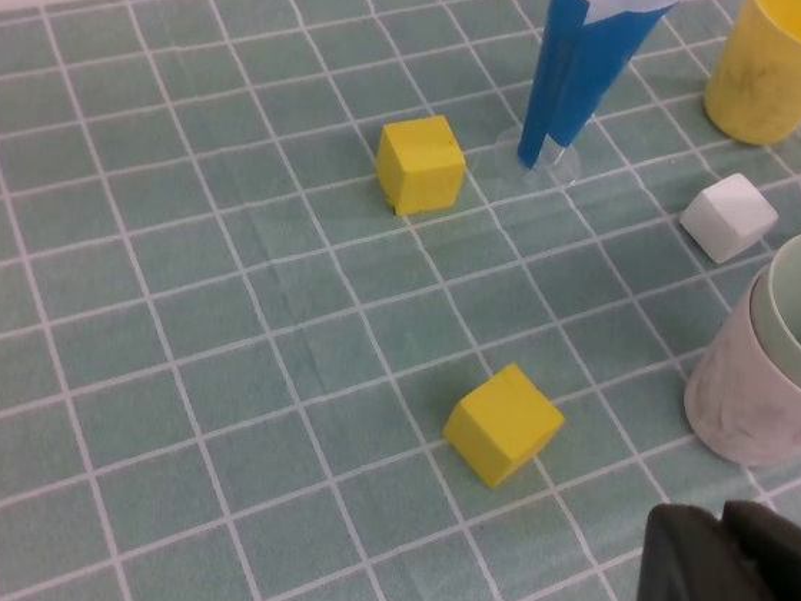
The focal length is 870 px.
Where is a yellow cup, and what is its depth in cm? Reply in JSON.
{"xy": [775, 73], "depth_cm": 51.4}
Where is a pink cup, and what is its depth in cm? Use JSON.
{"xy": [747, 409], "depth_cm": 39.9}
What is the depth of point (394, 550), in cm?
38.9
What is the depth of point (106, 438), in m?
0.396
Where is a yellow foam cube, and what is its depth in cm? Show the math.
Location: (499, 427)
Opposite edges: (464, 458), (538, 392)
Size in pixels = sqrt((538 - 464)^2 + (458 - 392)^2) = 99 px
Physical size: about 4.7 cm
Depth = focal length * physical size / size in pixels = 870 * 4.7 / 99 = 41.3 cm
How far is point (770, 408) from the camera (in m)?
0.387
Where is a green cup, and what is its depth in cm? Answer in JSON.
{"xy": [795, 295], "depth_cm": 40.2}
